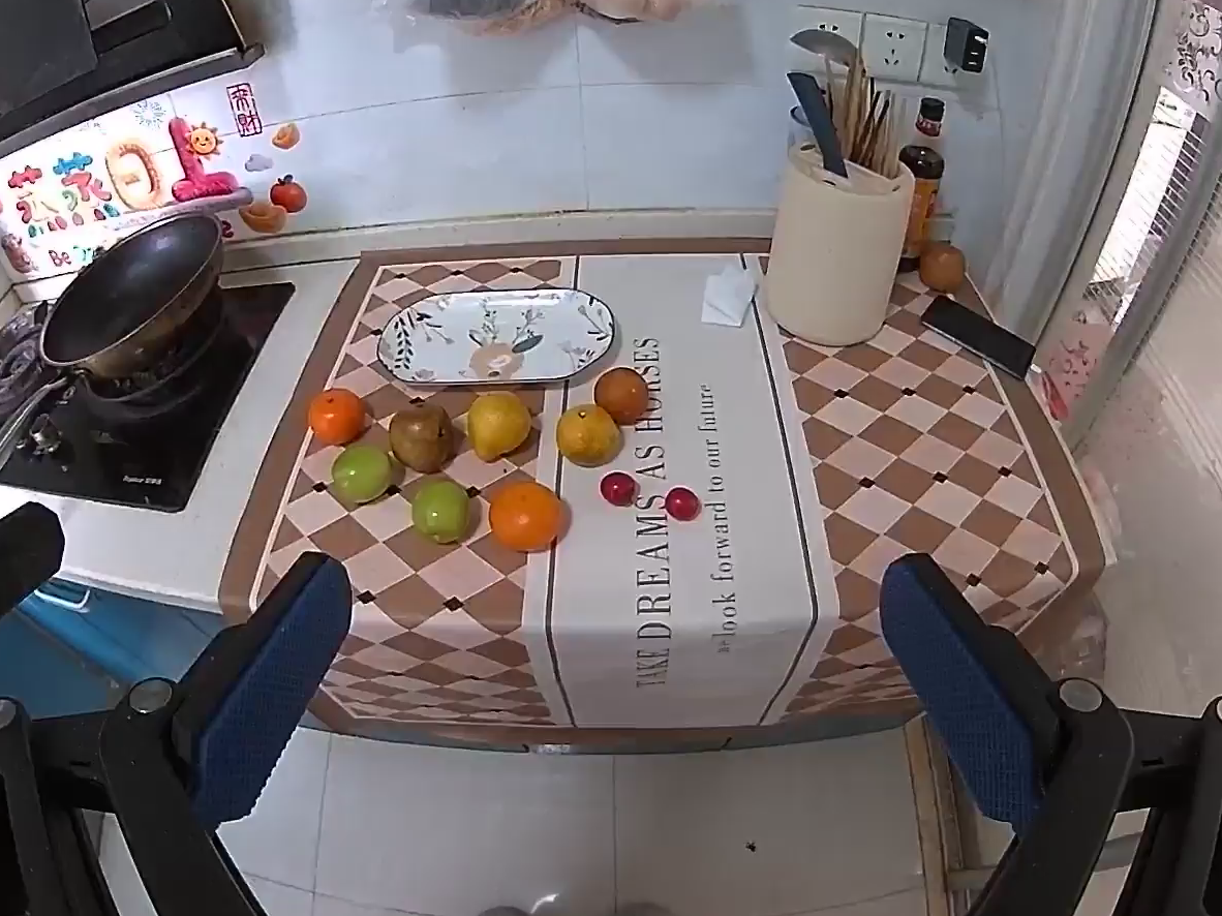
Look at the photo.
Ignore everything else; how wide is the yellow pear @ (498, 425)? 66 millimeters.
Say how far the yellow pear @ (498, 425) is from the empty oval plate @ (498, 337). 174 millimeters.
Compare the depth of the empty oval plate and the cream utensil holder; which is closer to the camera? The cream utensil holder.
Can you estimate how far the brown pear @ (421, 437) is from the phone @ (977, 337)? 665 millimeters.
